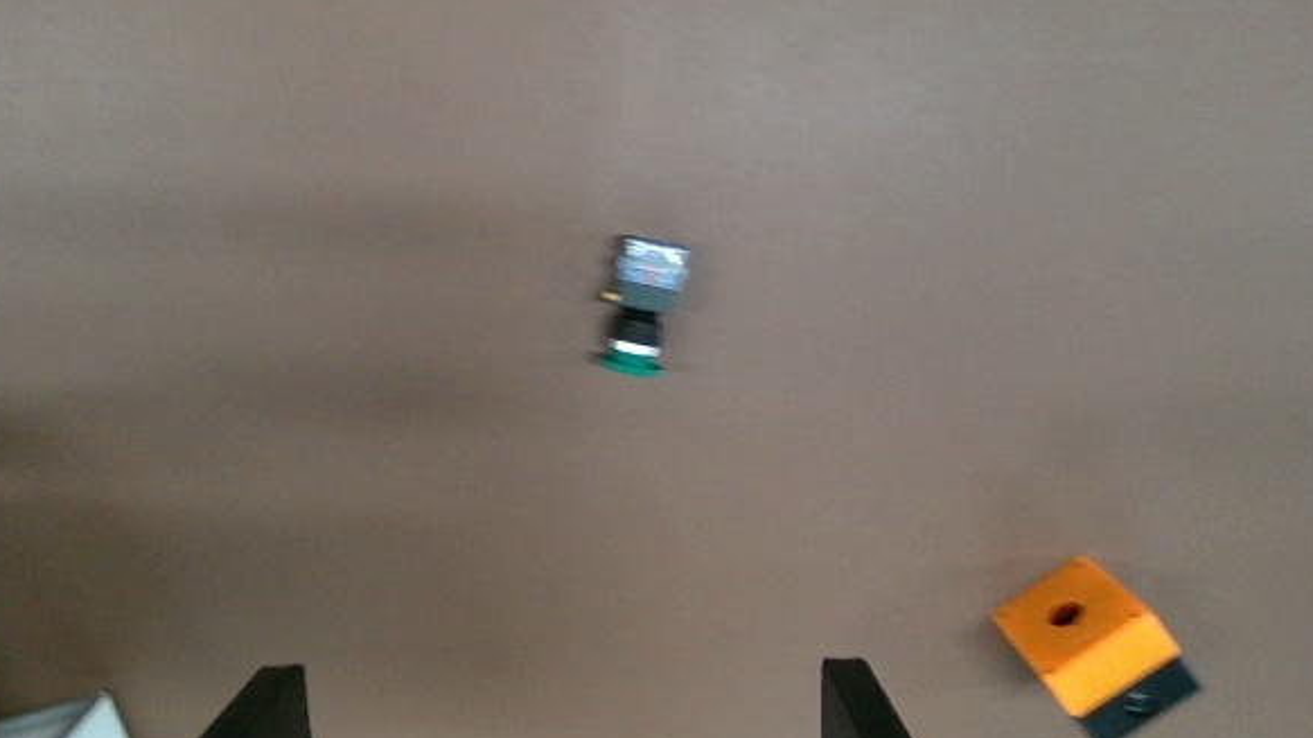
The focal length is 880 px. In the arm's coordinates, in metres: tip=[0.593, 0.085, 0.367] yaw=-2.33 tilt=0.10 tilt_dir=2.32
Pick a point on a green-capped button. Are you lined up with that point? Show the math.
Green-capped button: at (641, 305)
Going straight down, the gripper lands at: (602, 324)
Offset right in the picture: about 0.023 m
Offset up in the picture: about 0.015 m
Picture right, in the arm's axes = (cos(yaw), sin(yaw)) = (cos(-2.33), sin(-2.33)) = (-0.688, -0.725)
Picture up, in the arm's axes = (-sin(yaw), cos(yaw)) = (0.725, -0.688)
Move = offset right * picture right + offset up * picture up = 0.023 * (-0.688, -0.725) + 0.015 * (0.725, -0.688) = (-0.005, -0.027) m
Target = tip + move = (0.593, 0.085) + (-0.005, -0.027) = (0.588, 0.058) m
Length of the move = sqrt((-0.005)^2 + (-0.027)^2) = 0.027 m
Lined up (within 0.02 m)? 0.027 >= 0.02, so no
